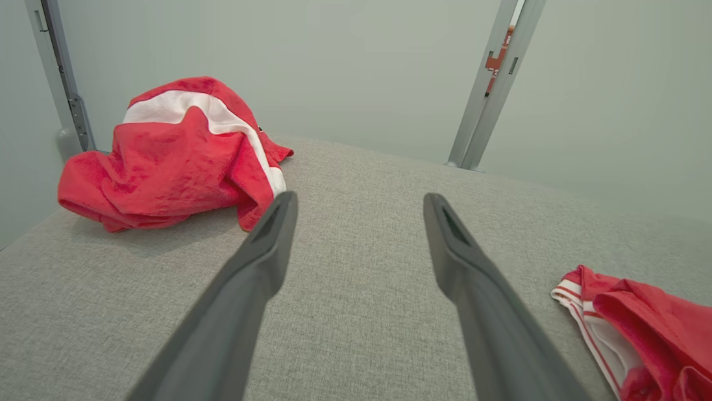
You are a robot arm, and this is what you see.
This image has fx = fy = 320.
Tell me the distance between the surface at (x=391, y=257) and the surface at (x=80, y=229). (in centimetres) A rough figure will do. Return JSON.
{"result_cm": 27}
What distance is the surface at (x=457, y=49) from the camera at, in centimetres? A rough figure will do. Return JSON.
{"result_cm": 65}
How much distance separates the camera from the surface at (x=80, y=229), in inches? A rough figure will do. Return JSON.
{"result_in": 10}
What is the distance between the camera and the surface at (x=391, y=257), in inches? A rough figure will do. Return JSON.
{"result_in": 11}
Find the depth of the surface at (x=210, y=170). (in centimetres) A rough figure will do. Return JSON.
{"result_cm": 24}
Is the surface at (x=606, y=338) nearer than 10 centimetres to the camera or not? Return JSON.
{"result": false}
